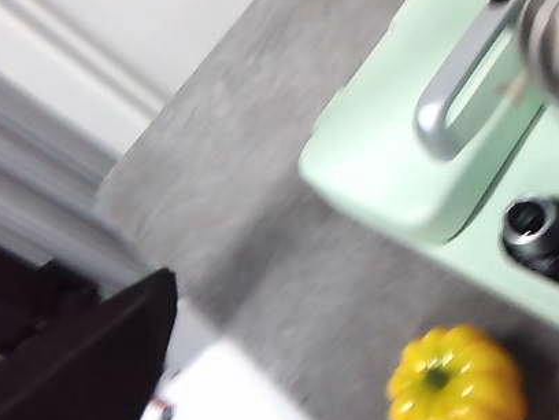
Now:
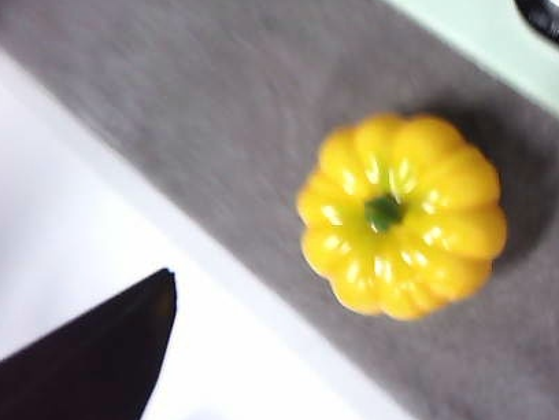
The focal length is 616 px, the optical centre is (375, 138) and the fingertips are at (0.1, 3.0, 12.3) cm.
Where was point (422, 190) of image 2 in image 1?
[458, 361]
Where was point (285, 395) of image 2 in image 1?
out of view
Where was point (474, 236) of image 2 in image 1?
[492, 391]
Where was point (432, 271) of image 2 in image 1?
[467, 418]
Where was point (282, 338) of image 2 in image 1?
out of view
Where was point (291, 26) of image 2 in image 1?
[395, 298]
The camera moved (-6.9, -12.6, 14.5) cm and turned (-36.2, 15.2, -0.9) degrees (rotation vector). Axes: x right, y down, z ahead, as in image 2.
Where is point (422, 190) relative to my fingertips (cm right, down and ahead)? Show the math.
In image 1: (458, 361)
Lens distortion: small
Without the rotation = (458, 361) rotated by (36.2, -15.2, 0.9) degrees = (288, -45)
Shift in y = -45 - 190 = -235 px
Pixels from centre = -45 - 138 = -183 px
Depth = (focal length * move down - pixels from centre * move ahead) / shift = (616 * (-12.6) - (-183) * 14.5) / (-235) = (-7761.6 - (-2653.5)) / (-235) = -5108.1 / (-235) = 21.7 cm
Right of the camera = (x - centre x) * depth / focal length = (422 - 375) * 21.7 / 616 = 1.7 cm
Down from the camera = (y - centre y) * depth / focal length = (190 - 138) * 21.7 / 616 = 1.8 cm
Offset = (right, down, depth) - fingertips = (1.7, 1.8, 21.7) - (0.1, 3.0, 12.3) = (1.6, -1.2, 9.4) cm
Between the fingers? no
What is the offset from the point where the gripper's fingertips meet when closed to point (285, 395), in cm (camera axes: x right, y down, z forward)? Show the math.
In image 1: out of view, so can't triangulate
Depth by eye ~ 29.1 cm
Right of the camera = (x - centre x) * depth / focal length = (285 - 375) * 29.1 / 616 = -4.3 cm
Down from the camera = (y - centre y) * depth / focal length = (395 - 138) * 29.1 / 616 = 12.1 cm
Offset = (right, down, depth) - fingertips = (-4.3, 12.1, 29.1) - (0.1, 3.0, 12.3) = (-4.4, 9.1, 16.8) cm
Between the fingers? no
